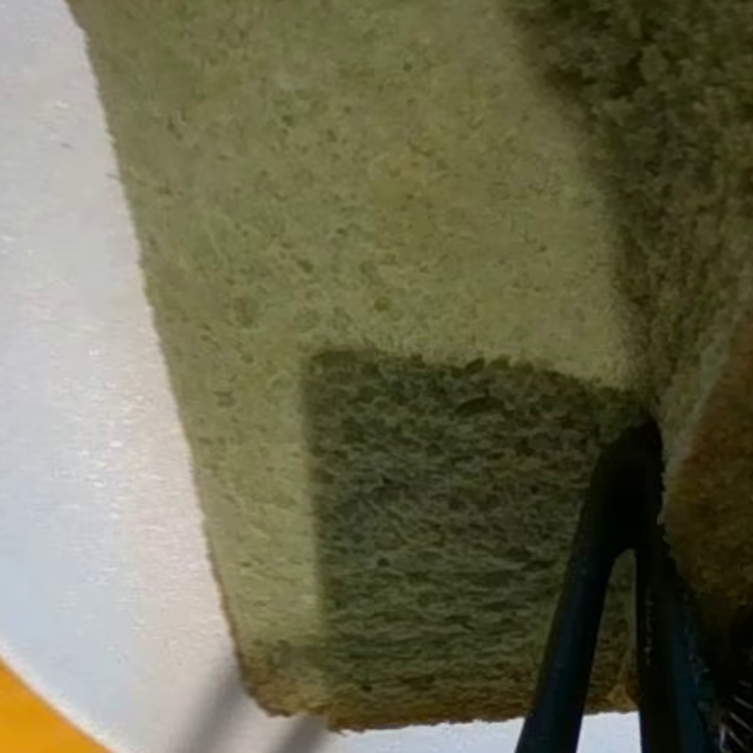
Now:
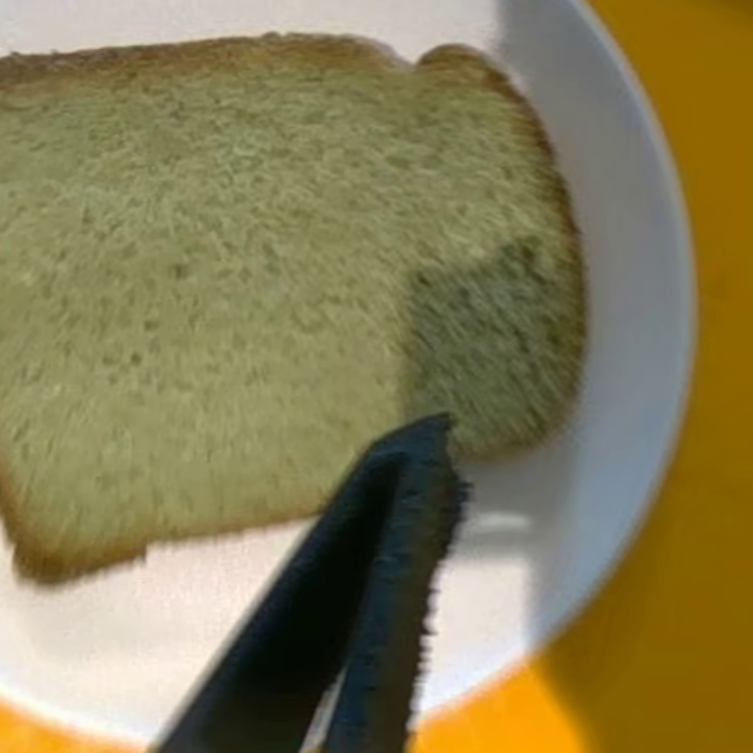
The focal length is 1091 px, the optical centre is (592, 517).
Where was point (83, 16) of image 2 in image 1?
out of view
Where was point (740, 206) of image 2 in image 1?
out of view
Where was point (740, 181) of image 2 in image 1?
out of view
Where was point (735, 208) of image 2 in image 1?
out of view
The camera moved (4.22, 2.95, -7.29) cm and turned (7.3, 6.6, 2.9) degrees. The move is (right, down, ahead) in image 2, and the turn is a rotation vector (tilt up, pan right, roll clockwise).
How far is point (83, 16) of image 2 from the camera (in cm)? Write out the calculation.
Same point in image 1: out of view, so can't triangulate
Depth by eye ≈ 22.3 cm
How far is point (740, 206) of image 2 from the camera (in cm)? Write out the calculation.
Same point in image 1: out of view, so can't triangulate
Depth by eye ≈ 26.9 cm
